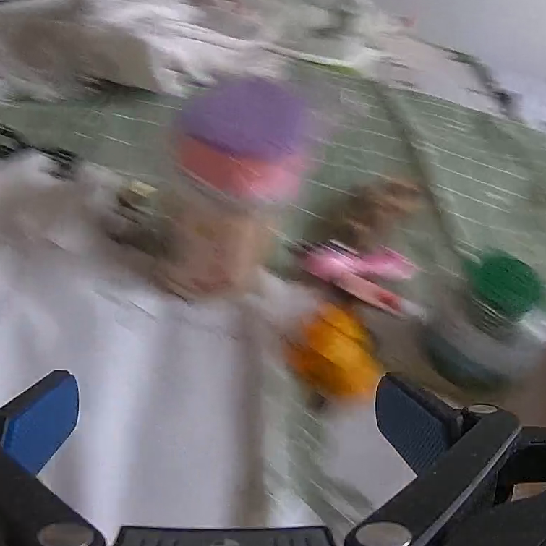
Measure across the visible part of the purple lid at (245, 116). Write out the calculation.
Actual span: about 7.6 cm
Opposite edges: (185, 107), (309, 127)
Span in the image = sqrt((309 - 185)^2 + (127 - 107)^2) = 126 px
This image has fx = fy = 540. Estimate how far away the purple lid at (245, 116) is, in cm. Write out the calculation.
Distance from the camera = focal length * actual span / span in the image = 540 * 7.6 / 126 = 32.6 cm
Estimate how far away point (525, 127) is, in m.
0.85
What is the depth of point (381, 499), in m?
0.27
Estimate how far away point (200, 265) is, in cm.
35.2
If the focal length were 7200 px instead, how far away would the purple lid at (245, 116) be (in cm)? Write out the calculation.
Distance from the camera = focal length * actual span / span in the image = 7200 * 7.6 / 126 = 434.3 cm
